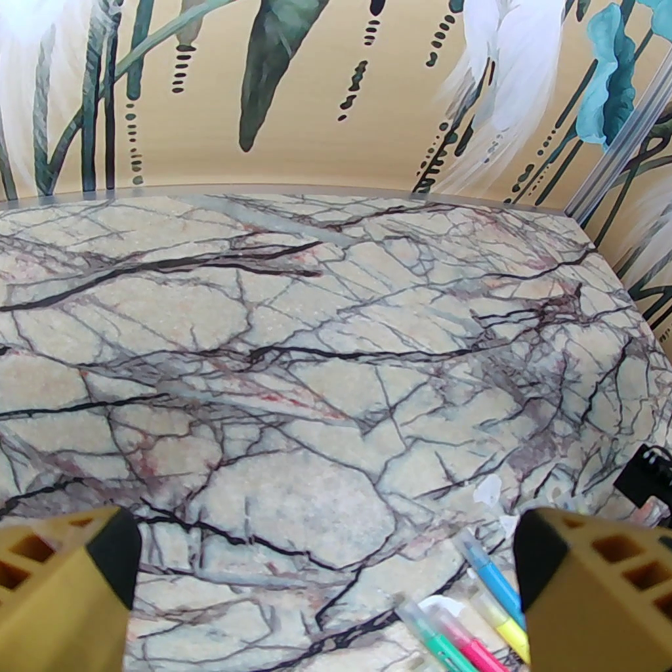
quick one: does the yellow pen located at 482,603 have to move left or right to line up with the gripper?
Left.
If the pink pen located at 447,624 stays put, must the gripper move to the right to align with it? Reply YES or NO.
YES.
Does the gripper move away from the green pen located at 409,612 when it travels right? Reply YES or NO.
NO.
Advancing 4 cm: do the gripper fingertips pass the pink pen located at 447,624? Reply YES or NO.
NO.
